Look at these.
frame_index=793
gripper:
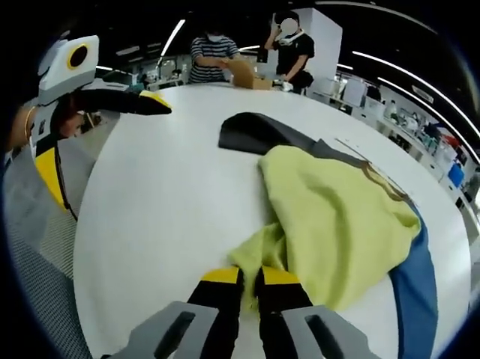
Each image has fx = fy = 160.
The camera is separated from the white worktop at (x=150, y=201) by 16.3 cm.
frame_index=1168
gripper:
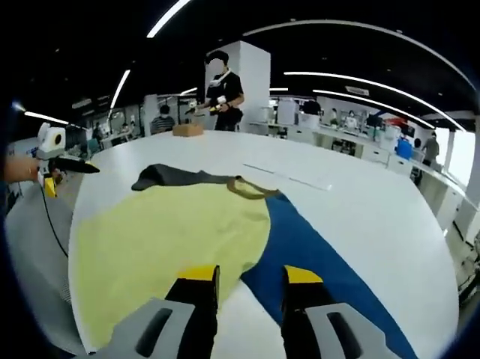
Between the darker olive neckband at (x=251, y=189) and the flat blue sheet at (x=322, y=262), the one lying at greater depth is the darker olive neckband.
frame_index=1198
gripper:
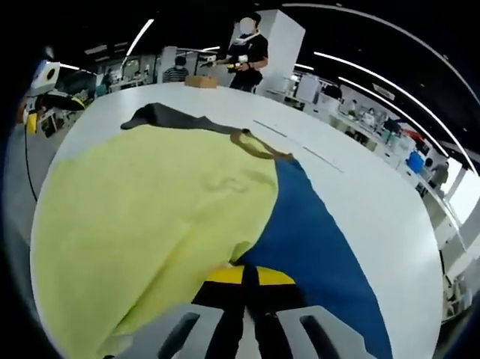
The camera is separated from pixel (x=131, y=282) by 8.5 cm.
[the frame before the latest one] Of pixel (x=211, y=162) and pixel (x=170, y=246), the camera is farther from pixel (x=211, y=162).
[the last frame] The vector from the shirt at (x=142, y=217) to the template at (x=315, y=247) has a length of 17.8 cm.
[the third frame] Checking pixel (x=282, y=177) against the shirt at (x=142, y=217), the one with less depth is the shirt at (x=142, y=217).
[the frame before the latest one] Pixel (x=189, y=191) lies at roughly 35.6 cm from the camera.
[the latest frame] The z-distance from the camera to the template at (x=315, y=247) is 14.7 cm.
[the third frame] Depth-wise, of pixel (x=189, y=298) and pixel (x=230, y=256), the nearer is pixel (x=189, y=298).
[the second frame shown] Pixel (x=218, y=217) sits 27.7 cm from the camera.
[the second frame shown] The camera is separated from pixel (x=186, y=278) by 8.0 cm.
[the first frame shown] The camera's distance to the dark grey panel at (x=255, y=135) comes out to 28.2 cm.
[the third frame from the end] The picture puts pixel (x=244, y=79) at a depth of 90.7 cm.
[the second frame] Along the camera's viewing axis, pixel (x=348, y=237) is 23.4 cm out.
